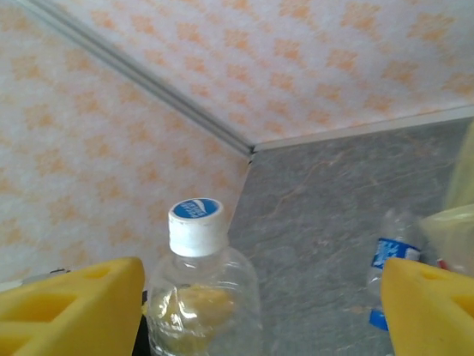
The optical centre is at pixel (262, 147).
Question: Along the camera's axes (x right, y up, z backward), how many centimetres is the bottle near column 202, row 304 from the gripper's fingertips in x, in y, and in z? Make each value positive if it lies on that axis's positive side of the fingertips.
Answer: [-3.1, -4.5, -7.6]

